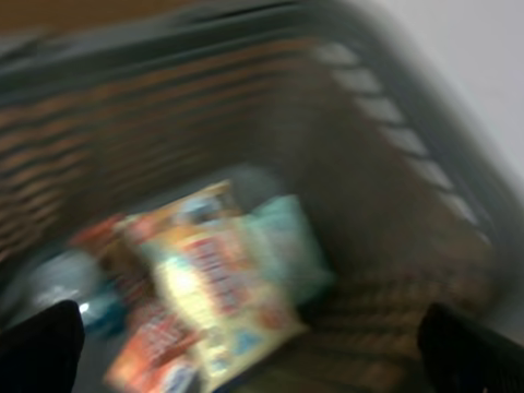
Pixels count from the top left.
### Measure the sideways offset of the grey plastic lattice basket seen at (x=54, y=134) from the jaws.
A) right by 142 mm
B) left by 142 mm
B

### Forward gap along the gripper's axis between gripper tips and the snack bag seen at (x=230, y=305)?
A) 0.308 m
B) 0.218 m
B

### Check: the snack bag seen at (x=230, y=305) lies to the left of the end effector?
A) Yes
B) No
A

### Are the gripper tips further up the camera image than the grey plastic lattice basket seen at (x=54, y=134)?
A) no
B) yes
A

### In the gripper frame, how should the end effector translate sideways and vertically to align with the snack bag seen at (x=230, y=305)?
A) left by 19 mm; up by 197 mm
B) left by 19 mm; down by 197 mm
B

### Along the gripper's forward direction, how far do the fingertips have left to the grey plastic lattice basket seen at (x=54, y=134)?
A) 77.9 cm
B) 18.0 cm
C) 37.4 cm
B

